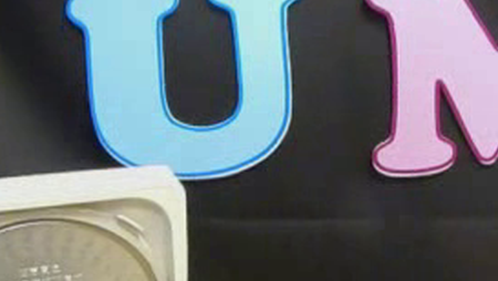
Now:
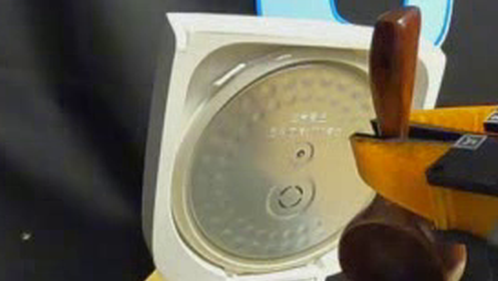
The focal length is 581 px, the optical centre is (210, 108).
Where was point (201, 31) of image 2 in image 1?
out of view
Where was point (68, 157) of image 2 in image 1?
out of view
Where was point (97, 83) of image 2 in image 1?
out of view
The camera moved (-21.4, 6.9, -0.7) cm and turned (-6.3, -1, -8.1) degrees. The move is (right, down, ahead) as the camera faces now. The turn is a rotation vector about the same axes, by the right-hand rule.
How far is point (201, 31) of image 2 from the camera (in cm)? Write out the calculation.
Same point in image 1: out of view, so can't triangulate
Estimated depth: about 37.1 cm
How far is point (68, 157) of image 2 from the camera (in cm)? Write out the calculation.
Same point in image 1: out of view, so can't triangulate
Estimated depth: about 88.5 cm
